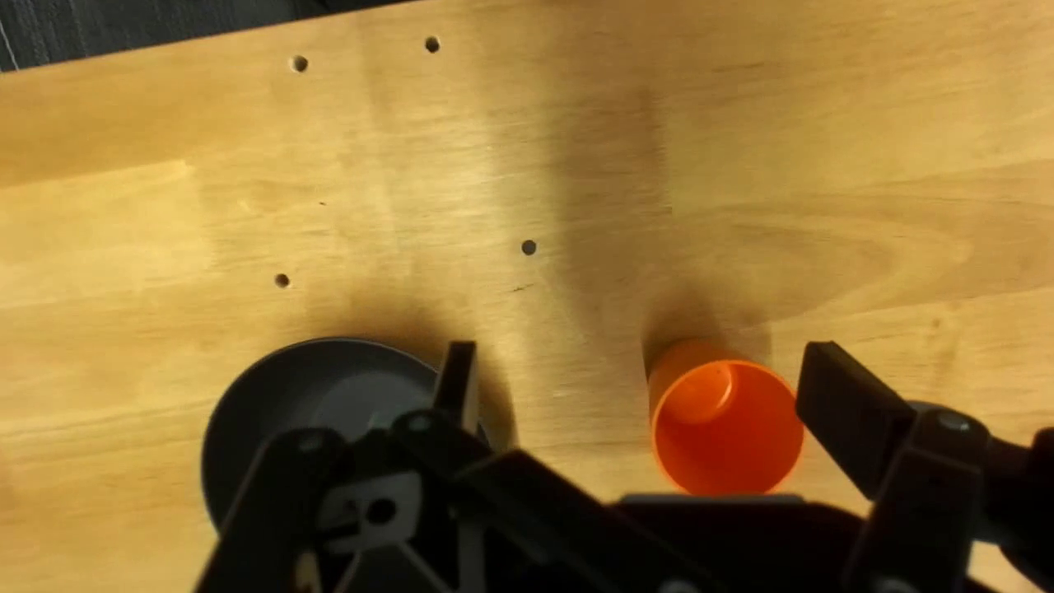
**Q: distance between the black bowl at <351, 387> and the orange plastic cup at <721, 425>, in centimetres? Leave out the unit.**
23.8

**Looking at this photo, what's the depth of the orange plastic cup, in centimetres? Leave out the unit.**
37.4

